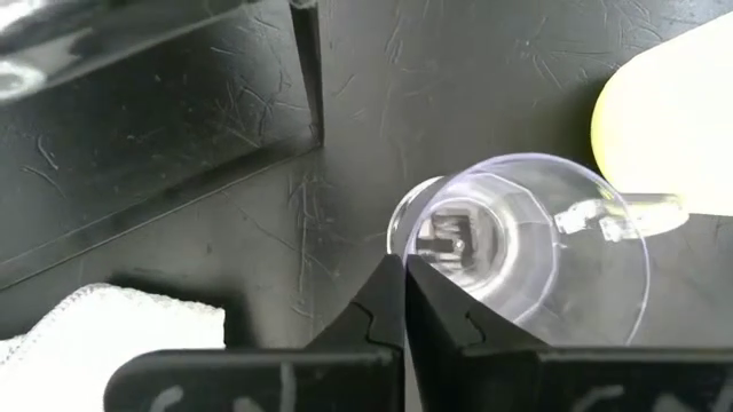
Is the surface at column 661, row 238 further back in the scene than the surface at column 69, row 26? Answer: yes
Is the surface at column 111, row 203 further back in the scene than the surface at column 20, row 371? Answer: yes
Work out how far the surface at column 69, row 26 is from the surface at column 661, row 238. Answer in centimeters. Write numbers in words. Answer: thirty-one centimetres
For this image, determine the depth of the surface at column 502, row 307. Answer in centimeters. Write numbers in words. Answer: fifteen centimetres
